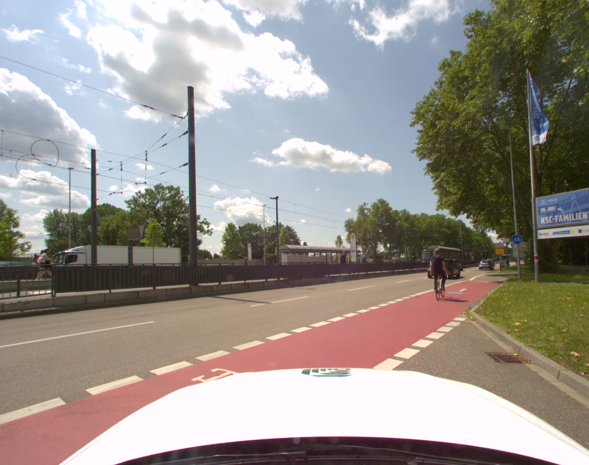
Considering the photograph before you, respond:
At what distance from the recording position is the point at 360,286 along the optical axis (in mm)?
16106

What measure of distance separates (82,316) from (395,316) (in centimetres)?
831

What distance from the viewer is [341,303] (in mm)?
9787

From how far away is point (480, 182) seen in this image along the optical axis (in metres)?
28.4

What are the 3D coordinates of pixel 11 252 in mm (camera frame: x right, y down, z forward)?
(-27780, 2108, 32535)

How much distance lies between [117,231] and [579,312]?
2595 inches

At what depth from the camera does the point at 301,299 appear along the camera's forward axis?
10985 mm

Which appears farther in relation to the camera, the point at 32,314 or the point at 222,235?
the point at 222,235

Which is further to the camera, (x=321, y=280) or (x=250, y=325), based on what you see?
(x=321, y=280)

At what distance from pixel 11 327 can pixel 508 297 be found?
44.8ft

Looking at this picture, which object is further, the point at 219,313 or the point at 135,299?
the point at 135,299

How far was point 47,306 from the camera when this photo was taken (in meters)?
9.15

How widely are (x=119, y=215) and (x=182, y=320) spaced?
56.9 meters

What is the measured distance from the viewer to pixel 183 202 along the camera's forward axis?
5762 centimetres

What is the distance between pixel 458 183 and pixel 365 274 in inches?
448

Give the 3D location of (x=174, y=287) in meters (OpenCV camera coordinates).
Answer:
(-4.78, 2.22, 12.55)

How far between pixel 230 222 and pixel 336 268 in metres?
34.9

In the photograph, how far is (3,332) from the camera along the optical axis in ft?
22.1

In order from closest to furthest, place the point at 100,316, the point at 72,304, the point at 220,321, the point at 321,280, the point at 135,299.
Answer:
the point at 220,321 → the point at 100,316 → the point at 72,304 → the point at 135,299 → the point at 321,280

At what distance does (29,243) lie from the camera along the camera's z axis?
33.8m

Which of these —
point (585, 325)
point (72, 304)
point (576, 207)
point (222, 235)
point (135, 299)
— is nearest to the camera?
point (585, 325)

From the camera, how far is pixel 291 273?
17314 mm

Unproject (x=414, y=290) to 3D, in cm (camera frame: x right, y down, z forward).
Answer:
(562, 268, 1343)
